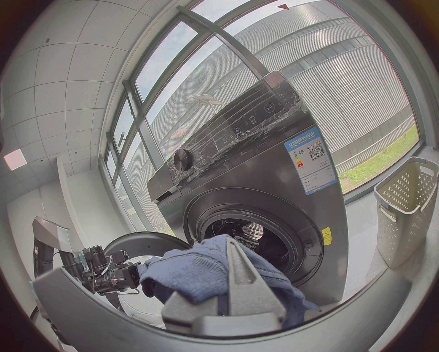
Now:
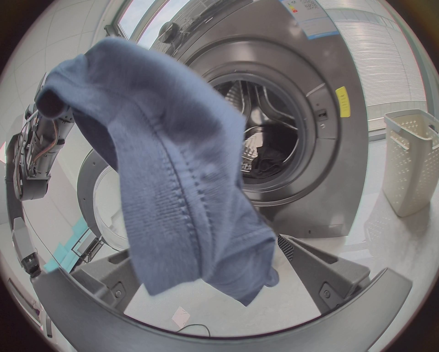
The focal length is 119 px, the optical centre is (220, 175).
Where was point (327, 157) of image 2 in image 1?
[313, 265]
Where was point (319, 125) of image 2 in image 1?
[307, 249]
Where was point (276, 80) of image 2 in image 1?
[273, 223]
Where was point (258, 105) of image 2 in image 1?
hidden
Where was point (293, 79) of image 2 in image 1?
[288, 223]
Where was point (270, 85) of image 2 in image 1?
[268, 226]
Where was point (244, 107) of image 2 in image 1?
hidden
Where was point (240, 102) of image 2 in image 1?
hidden
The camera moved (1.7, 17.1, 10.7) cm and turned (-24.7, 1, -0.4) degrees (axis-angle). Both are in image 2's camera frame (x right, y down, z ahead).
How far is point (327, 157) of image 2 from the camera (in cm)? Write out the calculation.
Match in image 1: (313, 265)
Lens distortion: too large to triangulate
Estimated depth ~ 20.1 cm
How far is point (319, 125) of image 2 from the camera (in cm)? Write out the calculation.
Match in image 1: (307, 249)
Lens distortion: too large to triangulate
Estimated depth ~ 17.6 cm
